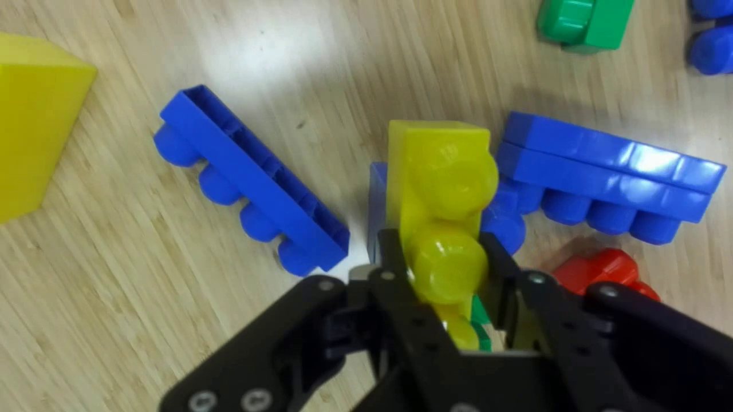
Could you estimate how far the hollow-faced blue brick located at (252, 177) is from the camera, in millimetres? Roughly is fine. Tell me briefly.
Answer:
Estimated at 225 millimeters.
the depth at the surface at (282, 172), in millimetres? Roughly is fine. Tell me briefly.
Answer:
It's 248 millimeters away.
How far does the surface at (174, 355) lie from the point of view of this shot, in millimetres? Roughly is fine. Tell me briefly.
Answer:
290 millimeters.
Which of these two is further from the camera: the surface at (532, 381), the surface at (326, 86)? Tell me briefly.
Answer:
The surface at (326, 86), it's more distant.
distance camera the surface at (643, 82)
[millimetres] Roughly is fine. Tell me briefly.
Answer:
The camera is 262 millimeters from the surface at (643, 82).
